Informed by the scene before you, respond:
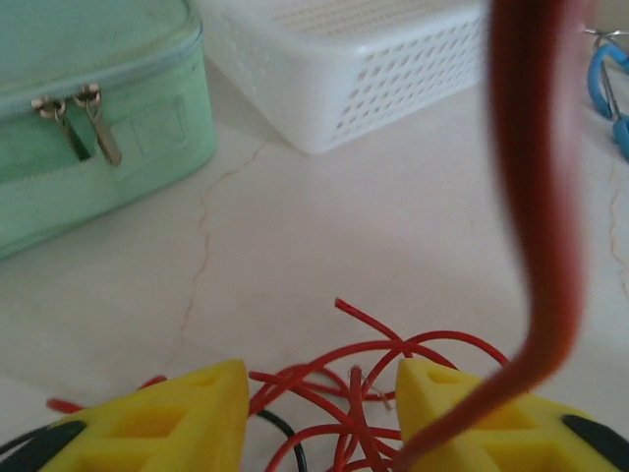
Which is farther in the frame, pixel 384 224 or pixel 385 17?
pixel 385 17

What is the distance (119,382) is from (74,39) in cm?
16.2

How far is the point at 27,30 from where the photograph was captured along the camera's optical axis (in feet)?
0.601

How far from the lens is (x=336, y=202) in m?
0.252

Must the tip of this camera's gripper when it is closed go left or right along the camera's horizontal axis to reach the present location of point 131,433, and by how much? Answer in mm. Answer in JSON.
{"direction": "left", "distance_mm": 32}

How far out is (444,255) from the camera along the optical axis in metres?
0.234

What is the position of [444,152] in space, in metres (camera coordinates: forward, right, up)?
(0.287, 0.097, 0.061)

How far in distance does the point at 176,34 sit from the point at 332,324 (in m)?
0.165

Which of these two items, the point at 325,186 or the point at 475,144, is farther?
the point at 475,144

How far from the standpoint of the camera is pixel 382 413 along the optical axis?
0.589 feet

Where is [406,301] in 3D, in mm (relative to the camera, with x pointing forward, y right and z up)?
(214, 51, -36)

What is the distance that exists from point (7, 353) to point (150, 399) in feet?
0.527

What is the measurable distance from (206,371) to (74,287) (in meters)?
0.157

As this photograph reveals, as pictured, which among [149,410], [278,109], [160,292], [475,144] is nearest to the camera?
[149,410]

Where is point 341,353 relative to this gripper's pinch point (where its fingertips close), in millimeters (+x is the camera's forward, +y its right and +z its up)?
(101, 12, -25)

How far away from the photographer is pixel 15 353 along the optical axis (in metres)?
0.181

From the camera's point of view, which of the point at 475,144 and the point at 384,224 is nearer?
the point at 384,224

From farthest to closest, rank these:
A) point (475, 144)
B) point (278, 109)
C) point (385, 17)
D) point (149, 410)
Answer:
point (385, 17) > point (475, 144) > point (278, 109) > point (149, 410)

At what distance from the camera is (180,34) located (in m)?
0.189

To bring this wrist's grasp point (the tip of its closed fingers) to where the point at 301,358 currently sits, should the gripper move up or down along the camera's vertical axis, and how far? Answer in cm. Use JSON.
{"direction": "down", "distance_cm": 2.6}

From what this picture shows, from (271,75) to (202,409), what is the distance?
0.638 ft

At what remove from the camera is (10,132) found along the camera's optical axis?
0.529 feet

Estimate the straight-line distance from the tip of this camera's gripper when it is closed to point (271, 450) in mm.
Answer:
96

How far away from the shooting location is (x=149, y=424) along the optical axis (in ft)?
0.237

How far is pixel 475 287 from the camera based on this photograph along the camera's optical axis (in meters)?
0.223

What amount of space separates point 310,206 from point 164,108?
3.96 inches

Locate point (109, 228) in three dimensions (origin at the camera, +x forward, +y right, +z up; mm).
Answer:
(225, -121, 4)
